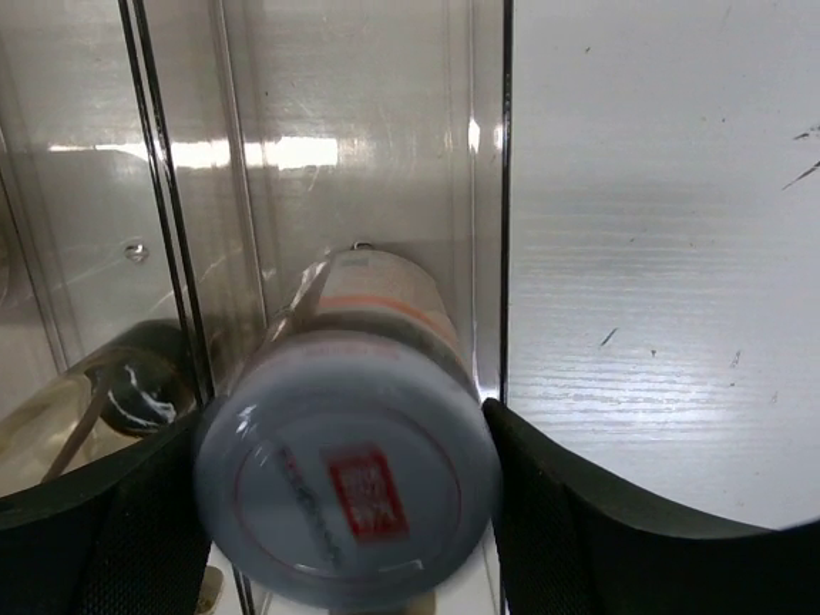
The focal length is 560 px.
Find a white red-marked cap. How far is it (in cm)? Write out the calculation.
Pixel: (353, 477)
Opposite edges: (249, 372), (447, 577)
Size in the image = √((447 − 249)² + (577 − 372)²) = 285 px
Physical size ≈ 5.7 cm
Depth = focal length × physical size / size in the image = 560 × 5.7 / 285 = 11.2 cm
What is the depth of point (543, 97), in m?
0.17
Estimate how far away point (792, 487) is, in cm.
21.5
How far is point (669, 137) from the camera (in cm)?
17.3
